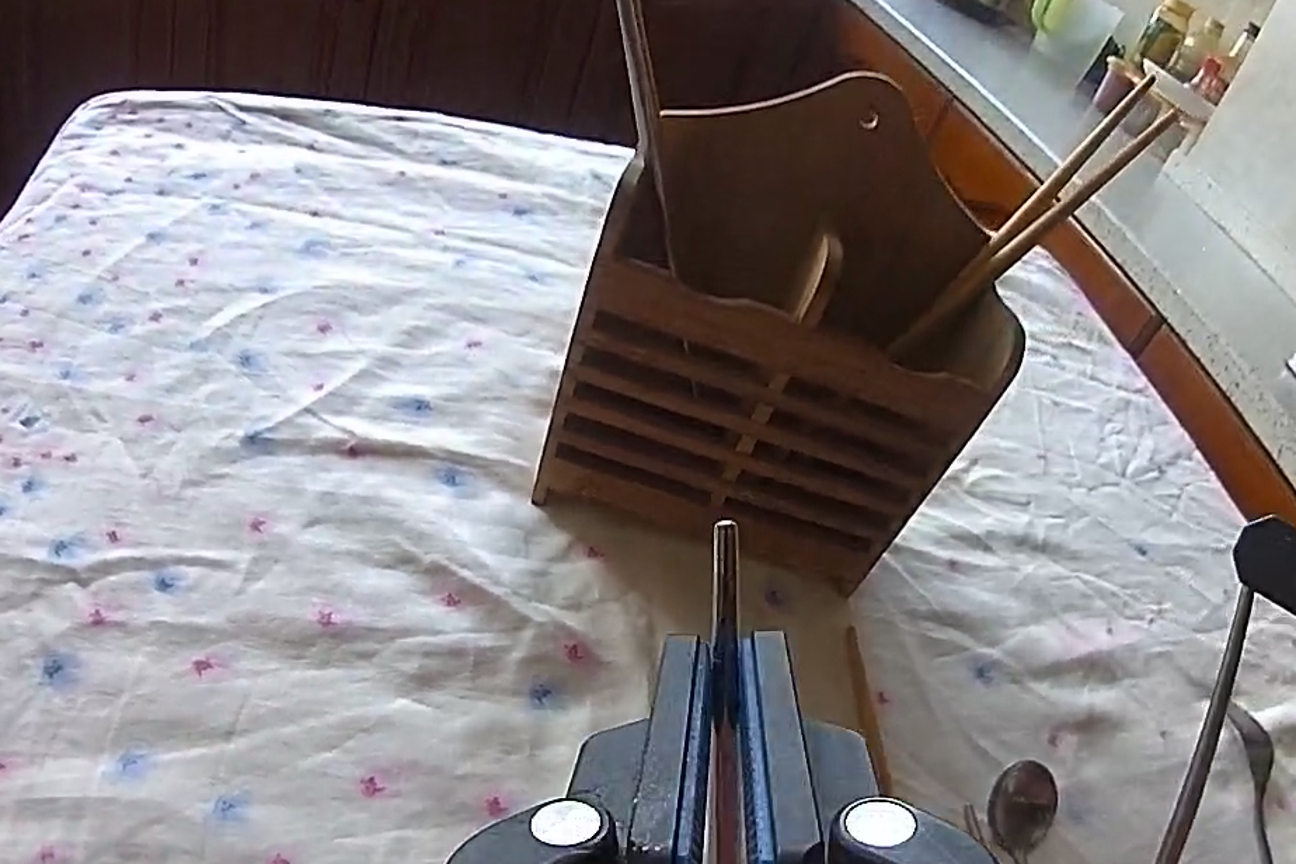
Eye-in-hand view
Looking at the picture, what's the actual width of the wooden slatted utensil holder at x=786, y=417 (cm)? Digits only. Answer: 14.6
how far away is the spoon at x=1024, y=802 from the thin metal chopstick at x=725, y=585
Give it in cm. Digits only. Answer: 21.2
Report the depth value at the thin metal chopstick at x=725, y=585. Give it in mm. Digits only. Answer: 154
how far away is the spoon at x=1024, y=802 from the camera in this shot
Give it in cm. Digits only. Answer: 29.2
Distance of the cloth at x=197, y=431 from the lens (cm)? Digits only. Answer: 30.0
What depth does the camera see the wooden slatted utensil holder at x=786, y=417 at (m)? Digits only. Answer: 0.306
